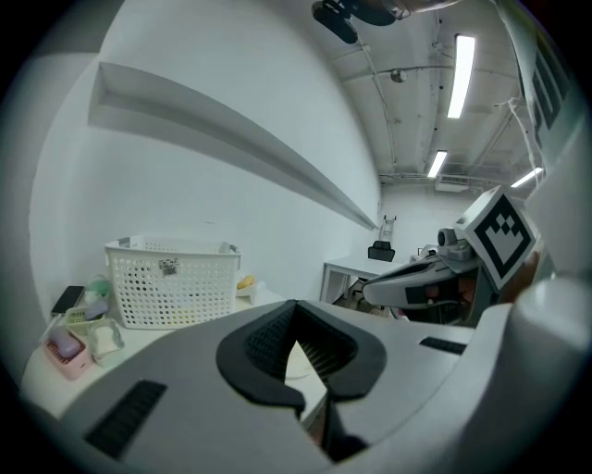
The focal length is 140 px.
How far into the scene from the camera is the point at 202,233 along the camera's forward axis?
52.4 centimetres

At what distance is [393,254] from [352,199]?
1.45 meters

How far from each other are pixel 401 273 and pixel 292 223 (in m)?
0.85

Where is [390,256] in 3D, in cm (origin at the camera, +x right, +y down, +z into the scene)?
(170.4, 41.7, 214.9)

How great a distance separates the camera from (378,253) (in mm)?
2311

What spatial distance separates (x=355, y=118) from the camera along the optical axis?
5.302ft

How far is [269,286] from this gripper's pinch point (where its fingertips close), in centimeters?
81.0

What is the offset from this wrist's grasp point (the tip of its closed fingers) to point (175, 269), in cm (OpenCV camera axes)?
(-27.3, 2.9, 14.1)

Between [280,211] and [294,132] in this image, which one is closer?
[294,132]

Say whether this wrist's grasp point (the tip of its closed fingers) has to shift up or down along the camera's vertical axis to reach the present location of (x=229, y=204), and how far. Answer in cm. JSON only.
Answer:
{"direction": "up", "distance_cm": 19.0}

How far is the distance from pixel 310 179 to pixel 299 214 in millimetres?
311

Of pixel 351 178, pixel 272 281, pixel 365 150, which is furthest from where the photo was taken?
pixel 365 150

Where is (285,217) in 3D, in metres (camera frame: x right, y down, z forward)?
(-0.057, -0.107, 0.912)

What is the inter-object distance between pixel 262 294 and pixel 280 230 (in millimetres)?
438

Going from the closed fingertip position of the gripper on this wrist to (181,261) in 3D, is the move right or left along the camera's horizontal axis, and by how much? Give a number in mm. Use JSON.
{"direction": "left", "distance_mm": 258}

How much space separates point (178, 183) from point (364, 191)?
7.556 ft

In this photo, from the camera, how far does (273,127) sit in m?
0.55

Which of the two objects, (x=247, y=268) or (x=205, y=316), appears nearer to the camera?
(x=205, y=316)

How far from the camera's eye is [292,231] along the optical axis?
98.1 cm

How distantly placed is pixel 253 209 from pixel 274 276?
1.457ft

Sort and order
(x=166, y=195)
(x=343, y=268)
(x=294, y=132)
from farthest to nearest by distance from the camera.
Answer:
(x=343, y=268), (x=294, y=132), (x=166, y=195)

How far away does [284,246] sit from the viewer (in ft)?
3.05

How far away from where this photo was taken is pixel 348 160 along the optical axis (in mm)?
1354

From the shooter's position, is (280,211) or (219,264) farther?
(280,211)

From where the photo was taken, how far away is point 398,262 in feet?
11.84

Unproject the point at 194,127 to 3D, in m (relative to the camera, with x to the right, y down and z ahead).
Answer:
(-0.412, -0.440, 0.419)

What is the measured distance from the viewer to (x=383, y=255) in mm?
2243
